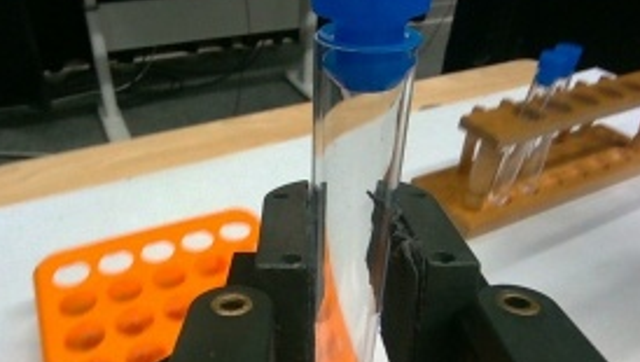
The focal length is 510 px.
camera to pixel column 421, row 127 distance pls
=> About 0.52 metres.
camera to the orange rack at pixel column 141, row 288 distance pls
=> About 0.25 metres.
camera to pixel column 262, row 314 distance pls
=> About 0.07 metres.
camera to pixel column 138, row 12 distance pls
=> About 1.64 metres.
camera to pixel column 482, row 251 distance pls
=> About 0.37 metres.
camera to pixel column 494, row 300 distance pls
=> About 0.07 metres.
